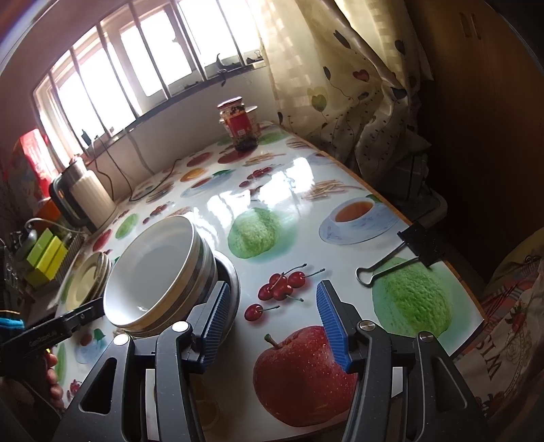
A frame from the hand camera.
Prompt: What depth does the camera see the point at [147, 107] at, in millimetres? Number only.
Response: 589

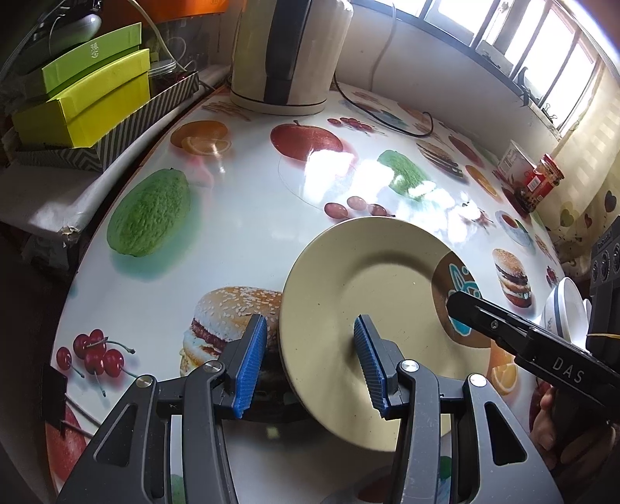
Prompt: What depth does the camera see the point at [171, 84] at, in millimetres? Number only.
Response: 240

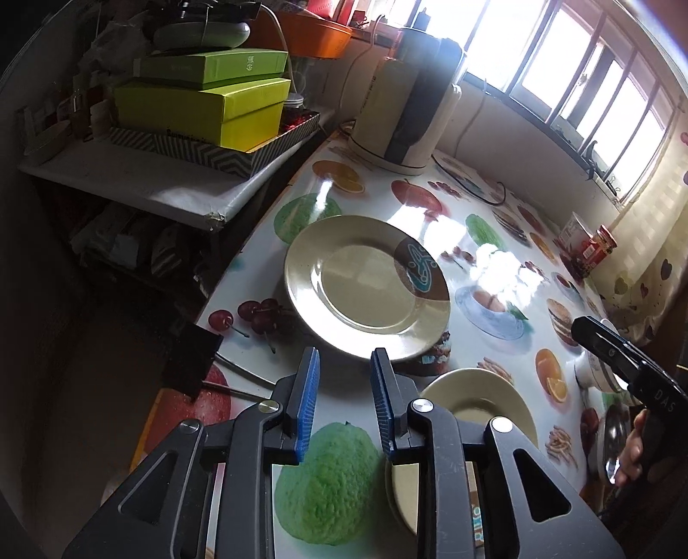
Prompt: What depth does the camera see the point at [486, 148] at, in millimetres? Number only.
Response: 526

